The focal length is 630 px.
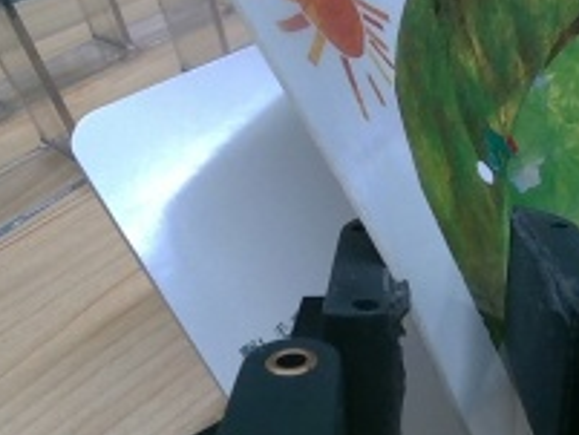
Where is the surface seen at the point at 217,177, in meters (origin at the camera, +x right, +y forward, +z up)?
(-0.018, 0.172, 0.011)

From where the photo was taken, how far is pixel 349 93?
9.5cm

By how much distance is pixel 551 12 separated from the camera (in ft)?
0.55

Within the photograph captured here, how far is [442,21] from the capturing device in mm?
135

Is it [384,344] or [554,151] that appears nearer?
[384,344]

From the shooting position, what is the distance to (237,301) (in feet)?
0.51

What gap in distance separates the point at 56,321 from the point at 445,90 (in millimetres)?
165

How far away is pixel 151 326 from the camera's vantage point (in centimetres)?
22.0

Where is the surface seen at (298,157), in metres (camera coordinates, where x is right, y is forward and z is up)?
(0.003, 0.176, 0.017)

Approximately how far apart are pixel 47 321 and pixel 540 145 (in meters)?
0.17

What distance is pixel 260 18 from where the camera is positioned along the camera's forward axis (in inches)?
3.49

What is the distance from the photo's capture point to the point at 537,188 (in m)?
0.14

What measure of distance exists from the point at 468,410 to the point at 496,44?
0.10 metres

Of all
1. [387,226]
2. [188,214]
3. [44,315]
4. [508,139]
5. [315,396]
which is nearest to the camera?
[315,396]

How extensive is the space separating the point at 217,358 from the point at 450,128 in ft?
0.23

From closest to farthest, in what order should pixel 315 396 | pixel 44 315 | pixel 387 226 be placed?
pixel 315 396
pixel 387 226
pixel 44 315

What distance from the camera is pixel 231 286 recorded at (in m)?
0.16

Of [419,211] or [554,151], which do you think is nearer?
[419,211]

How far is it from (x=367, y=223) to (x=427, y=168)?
23 millimetres

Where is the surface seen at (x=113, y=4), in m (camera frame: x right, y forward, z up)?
(-0.092, 0.356, 0.115)

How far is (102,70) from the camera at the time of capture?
0.38 meters

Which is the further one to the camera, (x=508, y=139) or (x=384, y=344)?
(x=508, y=139)

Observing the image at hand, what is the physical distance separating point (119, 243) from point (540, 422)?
0.661ft
